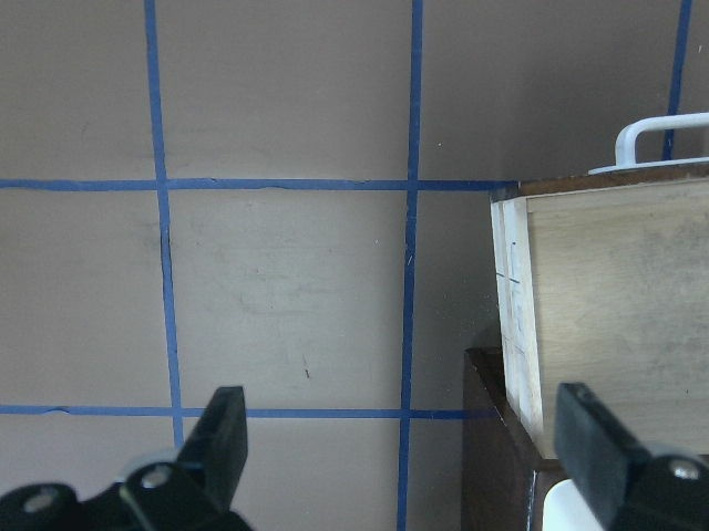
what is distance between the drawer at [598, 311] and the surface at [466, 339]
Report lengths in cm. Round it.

16 cm

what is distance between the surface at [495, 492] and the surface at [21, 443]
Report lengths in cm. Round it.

49 cm

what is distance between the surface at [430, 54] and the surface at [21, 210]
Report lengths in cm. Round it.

42 cm

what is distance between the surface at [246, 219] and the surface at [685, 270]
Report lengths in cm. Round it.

38 cm

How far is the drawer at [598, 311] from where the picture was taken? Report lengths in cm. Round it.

39 cm

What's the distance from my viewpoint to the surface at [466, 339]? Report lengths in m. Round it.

0.52 m

